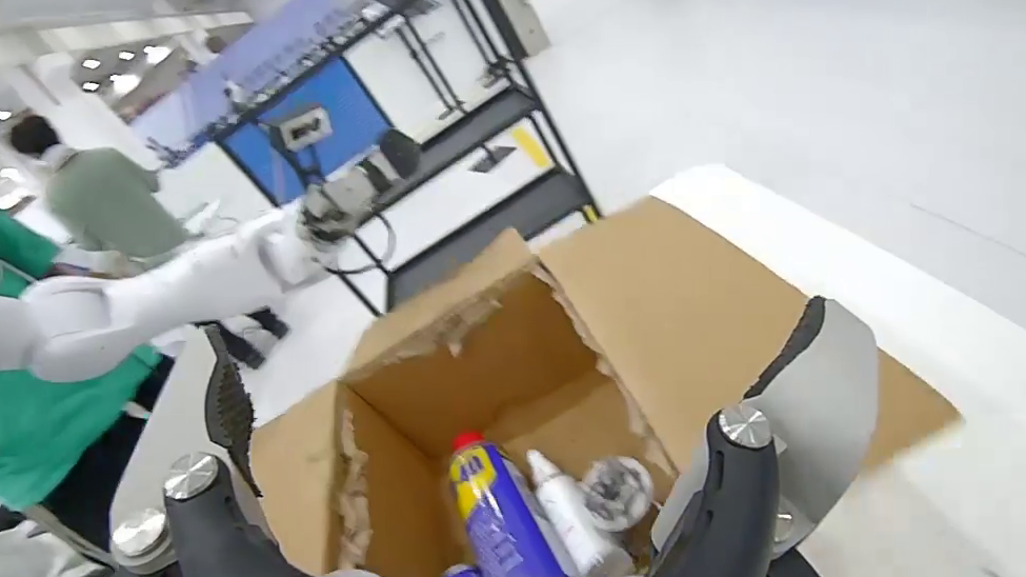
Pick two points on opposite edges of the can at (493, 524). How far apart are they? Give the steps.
Physical span ≈ 6.0 cm
Edges: (468, 536), (538, 504)
Span in the image = √((538 - 468)² + (536 - 504)²) = 77 px
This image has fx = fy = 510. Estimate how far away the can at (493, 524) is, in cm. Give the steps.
Distance from the camera = focal length · physical span / span in the image = 510 · 6.0 / 77 = 39.7 cm
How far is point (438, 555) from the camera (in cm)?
44.8
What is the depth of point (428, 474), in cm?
53.1
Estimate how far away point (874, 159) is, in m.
1.448
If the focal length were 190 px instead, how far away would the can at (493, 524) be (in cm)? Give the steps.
Distance from the camera = focal length · physical span / span in the image = 190 · 6.0 / 77 = 14.8 cm
